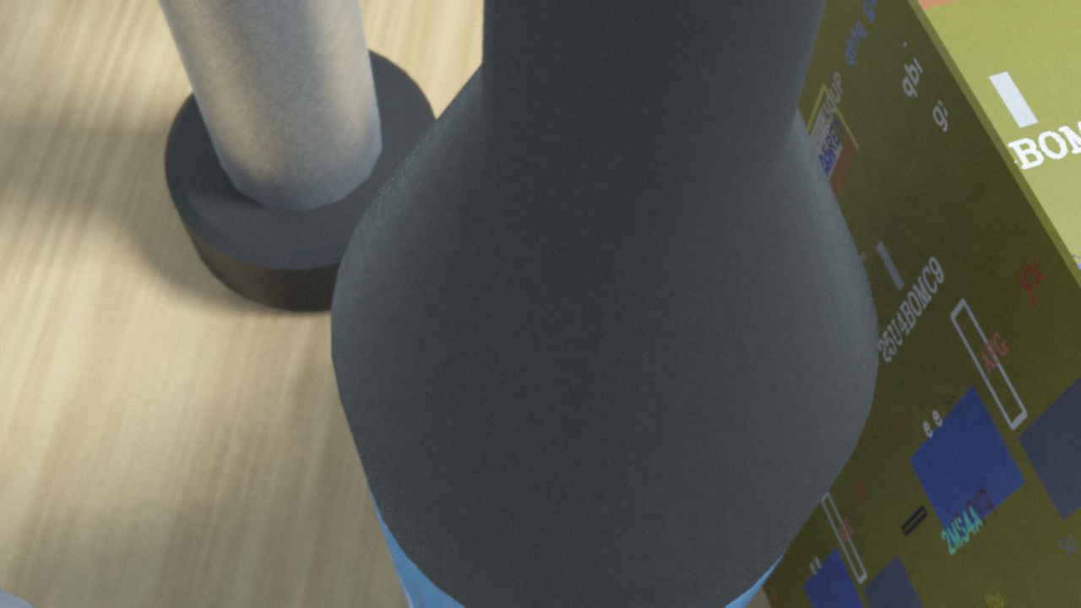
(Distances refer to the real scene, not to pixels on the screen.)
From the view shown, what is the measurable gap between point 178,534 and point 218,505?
0.013 m

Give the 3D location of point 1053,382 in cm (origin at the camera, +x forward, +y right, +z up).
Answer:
(17.3, 7.0, -1.1)

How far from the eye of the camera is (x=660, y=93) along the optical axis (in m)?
0.104

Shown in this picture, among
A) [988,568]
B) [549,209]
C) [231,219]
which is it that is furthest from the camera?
[231,219]

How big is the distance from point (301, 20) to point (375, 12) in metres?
0.147

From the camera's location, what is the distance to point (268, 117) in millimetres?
316

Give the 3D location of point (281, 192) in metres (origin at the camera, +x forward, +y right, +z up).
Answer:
(0.349, -0.071, 0.031)

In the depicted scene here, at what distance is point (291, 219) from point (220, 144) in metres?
0.030

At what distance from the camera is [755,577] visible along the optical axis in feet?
0.611

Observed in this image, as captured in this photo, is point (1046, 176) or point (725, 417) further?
point (1046, 176)

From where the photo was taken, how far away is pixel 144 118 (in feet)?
1.350

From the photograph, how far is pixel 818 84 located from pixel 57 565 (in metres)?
0.247

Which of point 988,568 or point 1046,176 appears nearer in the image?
point 1046,176

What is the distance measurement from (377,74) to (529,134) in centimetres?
27.1

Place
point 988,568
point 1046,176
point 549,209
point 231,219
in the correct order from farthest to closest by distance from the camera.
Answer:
point 231,219 > point 988,568 > point 1046,176 > point 549,209

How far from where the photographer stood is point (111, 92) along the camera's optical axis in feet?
1.364

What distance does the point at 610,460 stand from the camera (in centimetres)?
14.4

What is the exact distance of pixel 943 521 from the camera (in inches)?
8.67

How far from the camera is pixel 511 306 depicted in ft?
0.440

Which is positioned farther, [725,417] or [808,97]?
[808,97]

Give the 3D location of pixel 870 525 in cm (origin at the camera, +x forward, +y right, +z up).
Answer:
(25.5, 6.6, -4.4)

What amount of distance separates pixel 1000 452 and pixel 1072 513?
0.056 ft

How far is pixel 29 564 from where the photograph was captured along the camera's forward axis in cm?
34.7
